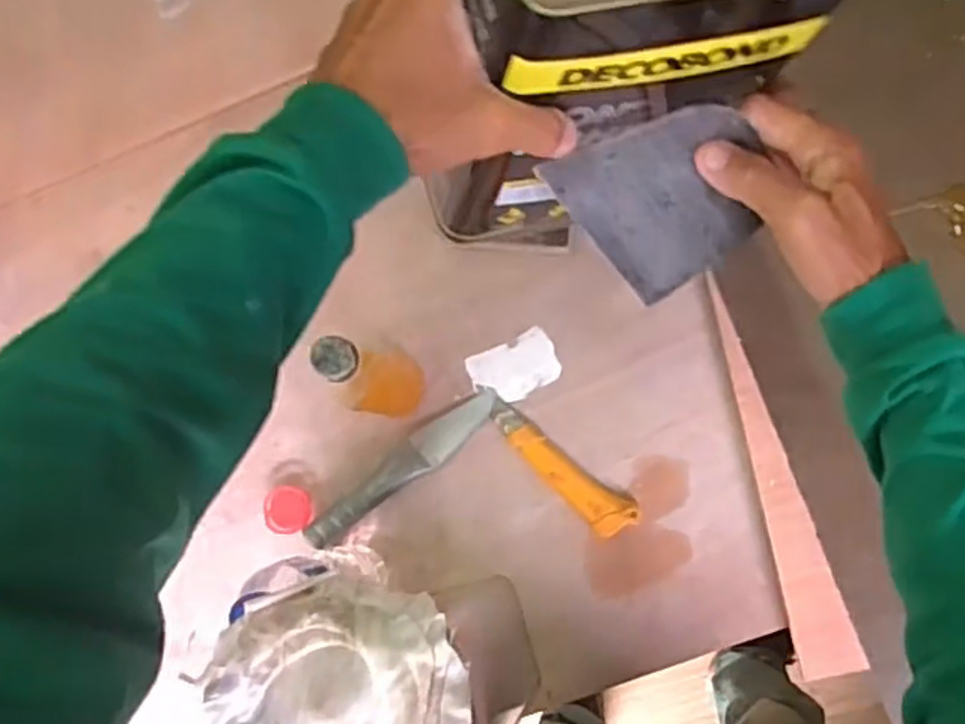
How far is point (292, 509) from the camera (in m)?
0.734
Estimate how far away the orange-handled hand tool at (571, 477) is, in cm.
72.5
